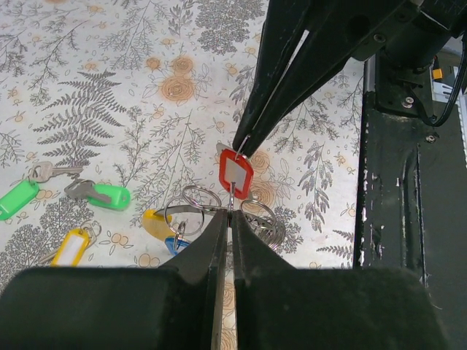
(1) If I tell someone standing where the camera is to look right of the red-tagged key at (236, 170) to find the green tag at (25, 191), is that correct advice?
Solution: no
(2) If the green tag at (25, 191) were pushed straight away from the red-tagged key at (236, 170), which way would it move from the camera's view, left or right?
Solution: left
